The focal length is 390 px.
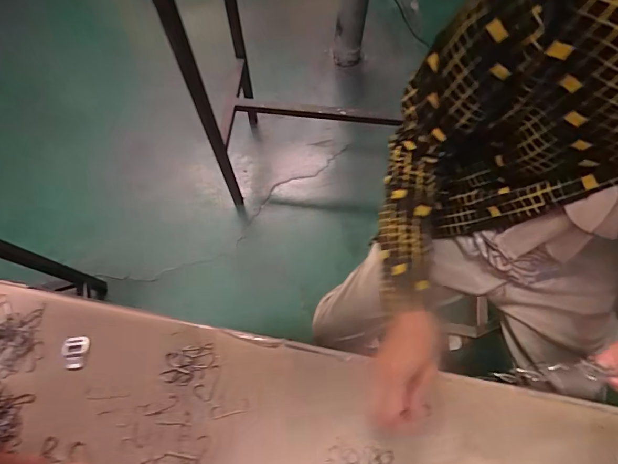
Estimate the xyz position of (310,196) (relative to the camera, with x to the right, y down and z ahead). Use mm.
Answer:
(7, -133, 1472)

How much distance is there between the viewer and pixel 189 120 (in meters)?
1.61

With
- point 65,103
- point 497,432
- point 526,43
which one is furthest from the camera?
point 65,103

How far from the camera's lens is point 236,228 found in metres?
1.45

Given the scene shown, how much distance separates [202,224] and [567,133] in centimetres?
126.3

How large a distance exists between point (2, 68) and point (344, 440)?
155.4 centimetres

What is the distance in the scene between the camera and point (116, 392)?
493 mm

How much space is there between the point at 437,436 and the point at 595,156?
1.178ft

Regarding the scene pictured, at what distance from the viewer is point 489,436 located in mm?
474

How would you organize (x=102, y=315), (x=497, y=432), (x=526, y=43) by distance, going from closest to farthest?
(x=526, y=43), (x=497, y=432), (x=102, y=315)

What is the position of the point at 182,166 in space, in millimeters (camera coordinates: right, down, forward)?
(-465, -241, 1444)

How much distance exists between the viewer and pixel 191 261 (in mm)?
1367

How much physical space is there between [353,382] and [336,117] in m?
0.92

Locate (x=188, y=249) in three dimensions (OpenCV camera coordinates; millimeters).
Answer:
(-431, 63, 1397)

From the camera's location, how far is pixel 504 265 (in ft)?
1.85

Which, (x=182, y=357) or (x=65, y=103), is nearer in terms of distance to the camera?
(x=182, y=357)

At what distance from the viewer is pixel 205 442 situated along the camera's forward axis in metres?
0.47

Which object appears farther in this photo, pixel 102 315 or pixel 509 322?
pixel 509 322

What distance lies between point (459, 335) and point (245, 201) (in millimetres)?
859

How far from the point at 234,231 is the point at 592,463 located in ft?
3.91

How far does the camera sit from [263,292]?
138.5cm

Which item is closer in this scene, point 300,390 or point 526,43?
point 526,43

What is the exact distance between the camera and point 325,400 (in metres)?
0.48
